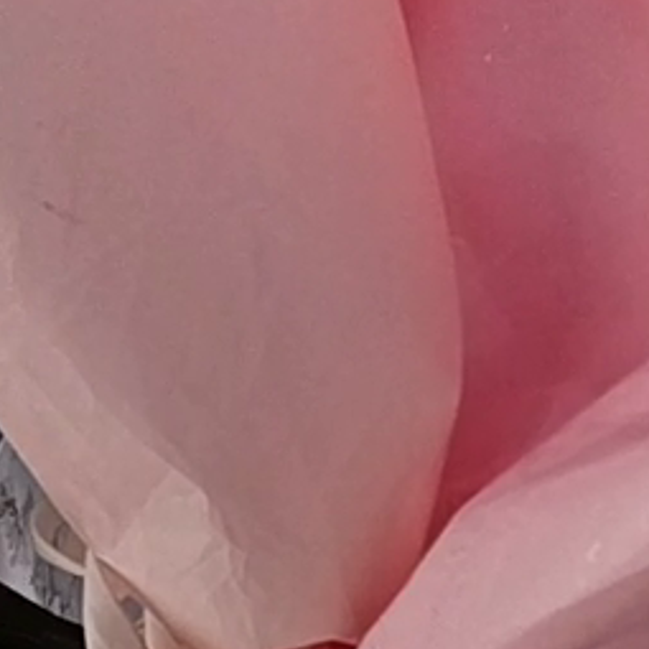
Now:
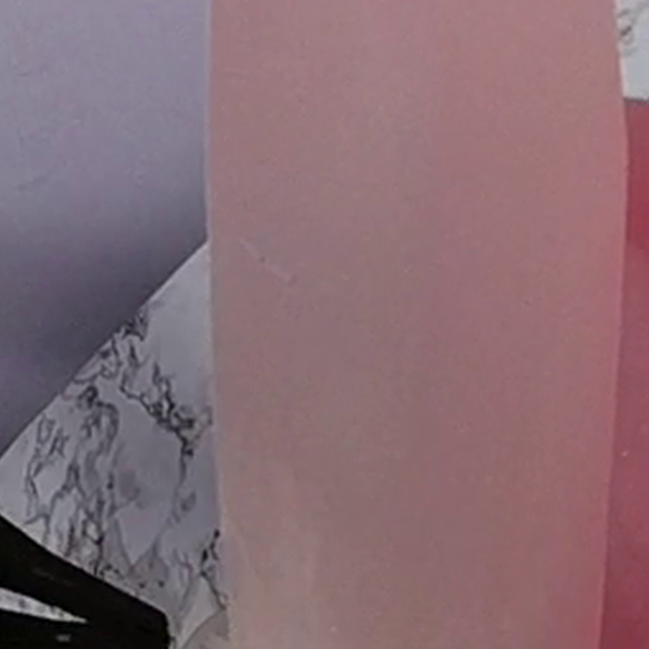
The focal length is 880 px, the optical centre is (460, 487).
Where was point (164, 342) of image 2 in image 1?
hidden
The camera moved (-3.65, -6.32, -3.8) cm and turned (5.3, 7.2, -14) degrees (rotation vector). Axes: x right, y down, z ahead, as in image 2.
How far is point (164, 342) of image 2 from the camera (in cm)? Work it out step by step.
In image 1: hidden, so can't triangulate
Depth ≈ 49.1 cm
